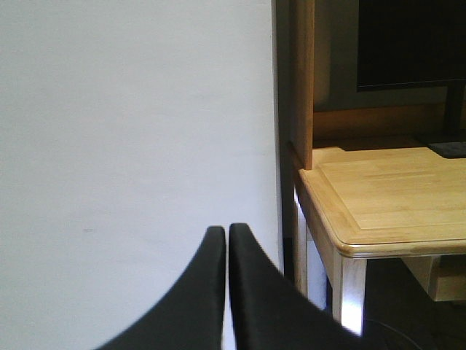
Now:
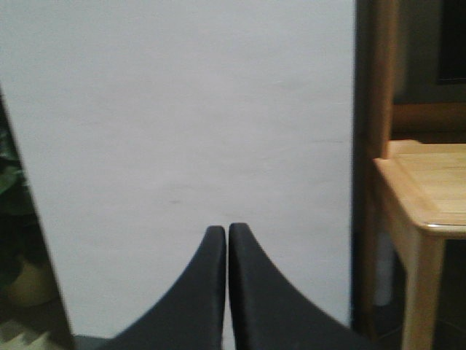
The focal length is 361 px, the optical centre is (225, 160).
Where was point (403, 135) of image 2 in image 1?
[327, 143]
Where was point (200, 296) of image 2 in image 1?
on the gripper
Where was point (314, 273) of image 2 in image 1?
hidden
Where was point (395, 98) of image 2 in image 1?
[317, 106]
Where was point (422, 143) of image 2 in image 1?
[345, 150]
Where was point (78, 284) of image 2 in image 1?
out of view
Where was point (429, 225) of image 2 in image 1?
[350, 246]
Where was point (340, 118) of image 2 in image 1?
[261, 129]
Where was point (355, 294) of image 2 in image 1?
hidden
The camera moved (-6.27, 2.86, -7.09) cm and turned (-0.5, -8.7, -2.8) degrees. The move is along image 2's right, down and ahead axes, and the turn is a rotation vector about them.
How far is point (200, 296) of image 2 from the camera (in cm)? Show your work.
In image 1: it moves with the camera, so can't triangulate
Depth by eye ≈ 7.7 cm
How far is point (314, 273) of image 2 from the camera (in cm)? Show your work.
In image 1: hidden, so can't triangulate
Depth by eye ≈ 97.8 cm
